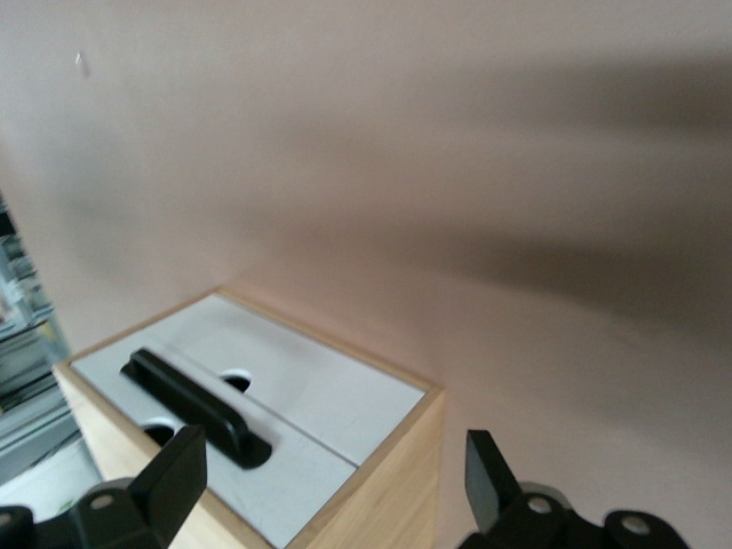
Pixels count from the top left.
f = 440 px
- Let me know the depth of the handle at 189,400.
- approx. 368 mm
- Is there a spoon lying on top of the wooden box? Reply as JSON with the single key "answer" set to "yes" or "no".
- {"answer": "no"}
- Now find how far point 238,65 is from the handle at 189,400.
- approx. 299 mm
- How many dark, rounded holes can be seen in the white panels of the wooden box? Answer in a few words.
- Two holes
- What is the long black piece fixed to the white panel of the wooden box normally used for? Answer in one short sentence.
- It is a handle used to pull or slide the panel.
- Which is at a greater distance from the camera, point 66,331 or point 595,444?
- point 66,331
